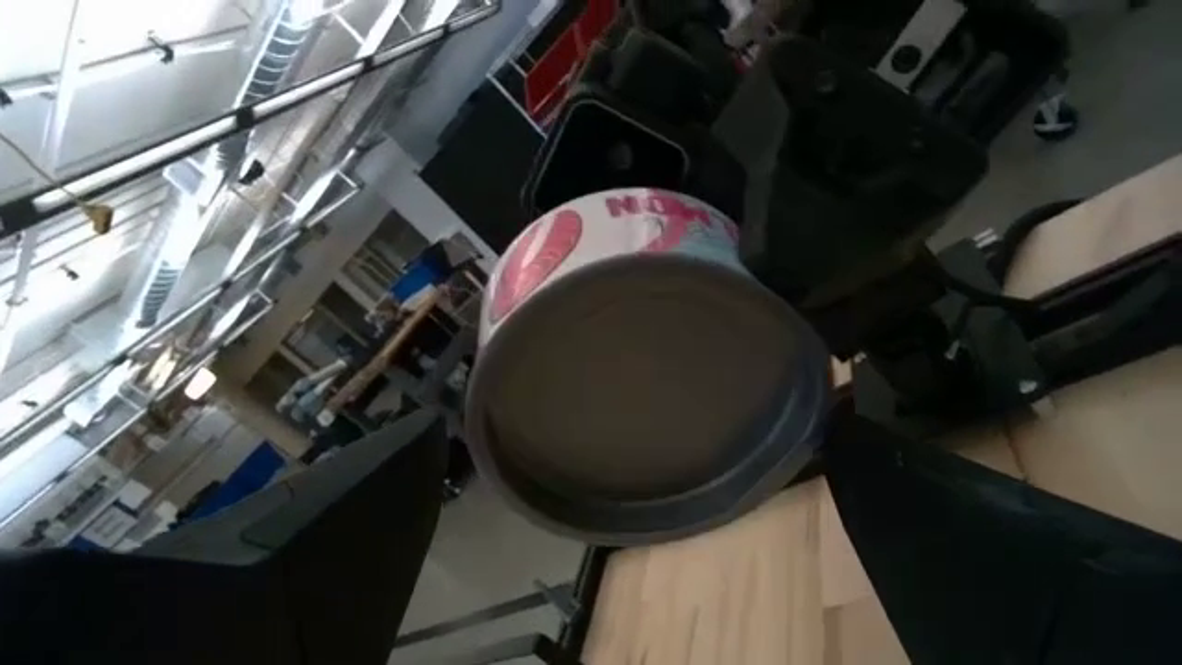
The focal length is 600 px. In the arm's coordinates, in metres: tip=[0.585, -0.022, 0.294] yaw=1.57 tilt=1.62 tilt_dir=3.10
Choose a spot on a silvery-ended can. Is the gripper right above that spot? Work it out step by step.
Silvery-ended can: pixel (651, 381)
Spot straight below the gripper: (650, 443)
Gap right in the picture ≈ 0.008 m
Gap up in the picture ≈ -0.003 m
Picture right, in the arm's axes = (cos(yaw), sin(yaw)) = (cos(1.57), sin(1.57)) = (0.001, 1.000)
Picture up, in the arm's axes = (-sin(yaw), cos(yaw)) = (-1.000, 0.001)
Move = gap right * picture right + gap up * picture up = 0.008 * (0.001, 1.000) + (-0.003) * (-1.000, 0.001) = (0.003, 0.008) m
Goal = tip + move = (0.585, -0.022) + (0.003, 0.008) = (0.588, -0.014) m
Distance to move = sqrt(0.003^2 + 0.008^2) = 0.009 m
Lined up (within 0.02 m)? 0.009 < 0.02, so yes
